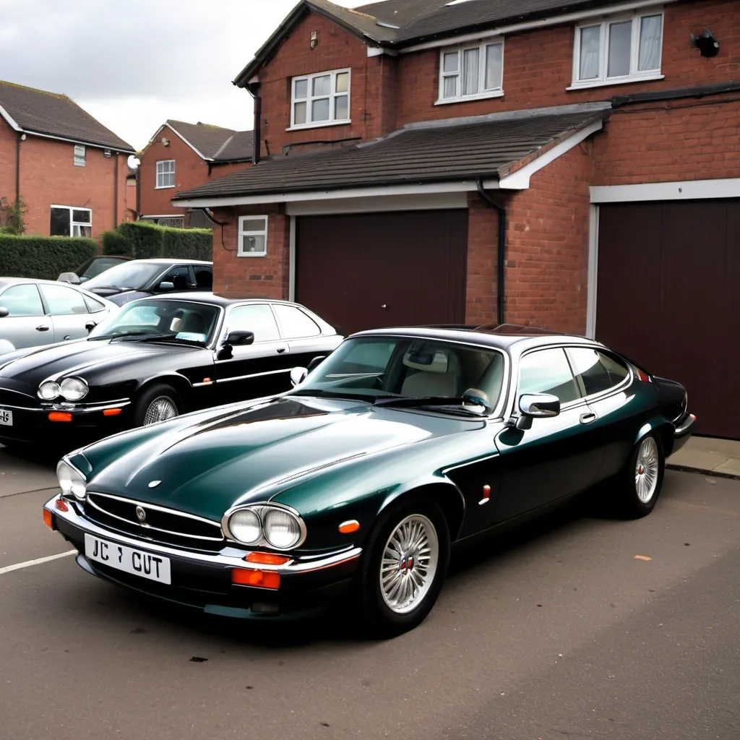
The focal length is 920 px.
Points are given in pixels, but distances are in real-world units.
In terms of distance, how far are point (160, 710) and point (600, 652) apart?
1.99m

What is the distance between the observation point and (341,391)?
5617mm

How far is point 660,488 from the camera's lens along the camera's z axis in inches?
275

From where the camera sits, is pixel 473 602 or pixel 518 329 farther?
pixel 518 329

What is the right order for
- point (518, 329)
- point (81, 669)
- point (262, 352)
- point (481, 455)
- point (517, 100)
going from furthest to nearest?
point (517, 100) > point (262, 352) > point (518, 329) > point (481, 455) > point (81, 669)

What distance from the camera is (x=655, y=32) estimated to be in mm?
11812

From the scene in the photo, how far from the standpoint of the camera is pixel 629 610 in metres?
4.81

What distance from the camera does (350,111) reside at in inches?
606

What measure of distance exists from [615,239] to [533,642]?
821 centimetres

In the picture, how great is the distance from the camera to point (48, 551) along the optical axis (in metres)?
5.54

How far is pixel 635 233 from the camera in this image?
11391 millimetres

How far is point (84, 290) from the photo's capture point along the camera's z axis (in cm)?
1269

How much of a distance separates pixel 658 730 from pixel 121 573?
2364 millimetres

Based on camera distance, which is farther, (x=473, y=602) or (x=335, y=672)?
(x=473, y=602)

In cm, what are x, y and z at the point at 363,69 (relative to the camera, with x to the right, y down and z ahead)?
(-10, -498, 1516)

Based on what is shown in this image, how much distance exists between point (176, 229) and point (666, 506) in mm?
24286

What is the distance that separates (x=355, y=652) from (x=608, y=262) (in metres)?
8.61

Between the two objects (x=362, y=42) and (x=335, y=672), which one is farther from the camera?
(x=362, y=42)

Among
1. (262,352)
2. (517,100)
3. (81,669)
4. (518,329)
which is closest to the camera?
(81,669)

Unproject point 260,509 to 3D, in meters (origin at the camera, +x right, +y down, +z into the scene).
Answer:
(-0.46, 0.59, 3.89)

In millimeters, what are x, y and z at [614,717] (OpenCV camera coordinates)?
(950, 1348, 3561)

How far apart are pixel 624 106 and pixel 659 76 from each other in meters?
0.55

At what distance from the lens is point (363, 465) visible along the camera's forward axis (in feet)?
14.0
